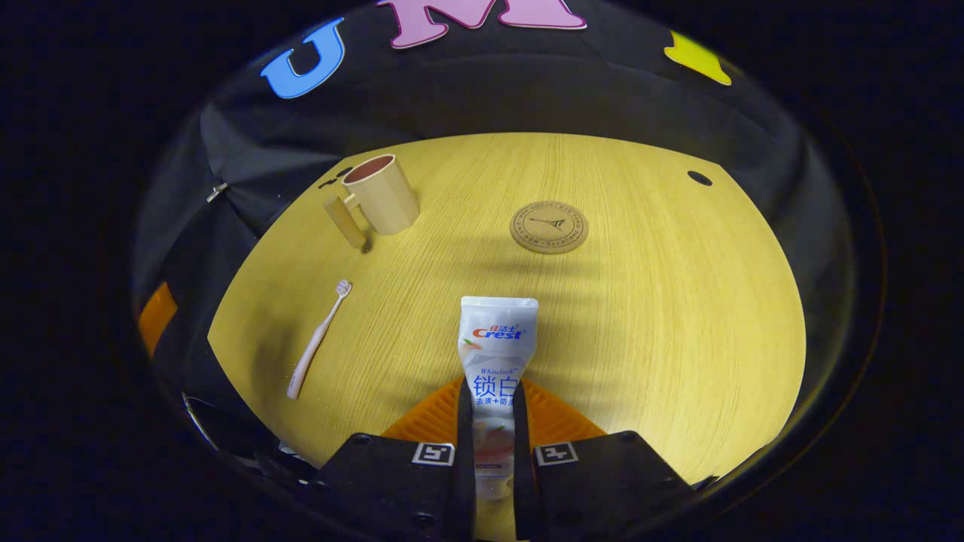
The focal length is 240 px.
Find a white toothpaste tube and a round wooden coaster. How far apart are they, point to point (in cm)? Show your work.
White toothpaste tube: at (493, 366), depth ≈ 12.6 cm
Round wooden coaster: at (547, 228), depth ≈ 25.5 cm
Difference across the image ≈ 13.4 cm
Depth difference = 25.5 - 12.6 = 12.9 cm
Total distance = √(difference across the image² + depth difference²) = √(13.4² + 12.9²) = 18.6 cm
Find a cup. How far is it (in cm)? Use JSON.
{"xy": [376, 183], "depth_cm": 23.7}
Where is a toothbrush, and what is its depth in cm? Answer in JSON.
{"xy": [343, 288], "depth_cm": 24.9}
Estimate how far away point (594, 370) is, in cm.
16.0
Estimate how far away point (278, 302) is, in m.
0.276
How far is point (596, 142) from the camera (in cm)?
40.2
